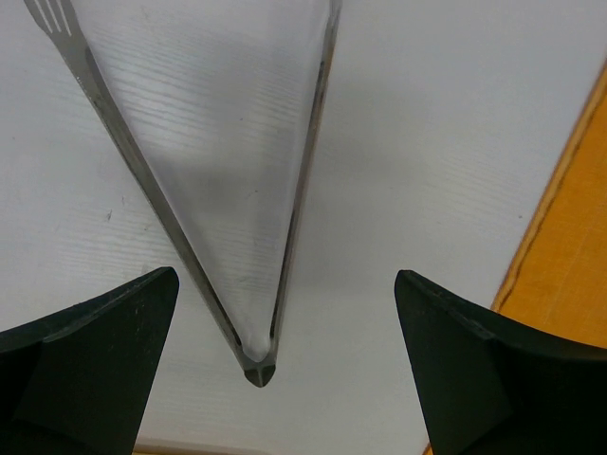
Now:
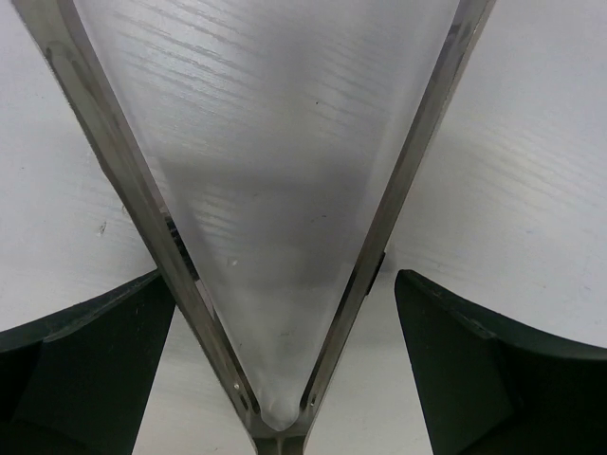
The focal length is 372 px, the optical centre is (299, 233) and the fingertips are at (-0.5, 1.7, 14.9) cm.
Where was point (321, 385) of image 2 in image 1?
[281, 319]
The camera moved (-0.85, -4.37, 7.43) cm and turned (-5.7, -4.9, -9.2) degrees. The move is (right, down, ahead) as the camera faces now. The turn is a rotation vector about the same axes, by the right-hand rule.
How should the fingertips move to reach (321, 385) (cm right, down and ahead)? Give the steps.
In image 1: (281, 319)
Lens distortion: small
With the camera's turn undone = (281, 319) rotated by (5.7, 4.9, 9.2) degrees = (302, 279)
Disparity in y = 279 − 385 = -106 px
Pixels from centre = 279 − 233 = 46 px
Depth = (focal length × move down − pixels from centre × move ahead) / disparity = (372 × (-4.37) − 46 × 7.43) / (-106) = (-1625.64 − 341.78) / (-106) = -1967.42 / (-106) = 18.6 cm
Right of the camera = (x − centre x) × depth / focal length = (321 − 299) × 18.6 / 372 = 1.1 cm
Down from the camera = (y − centre y) × depth / focal length = (385 − 233) × 18.6 / 372 = 7.6 cm
From the fingertips = (right, down, depth) − fingertips = (1.1, 7.6, 18.6) − (-0.5, 1.7, 14.9) = (1.6, 5.9, 3.7) cm
If I closed now, would that point be between the fingertips? no
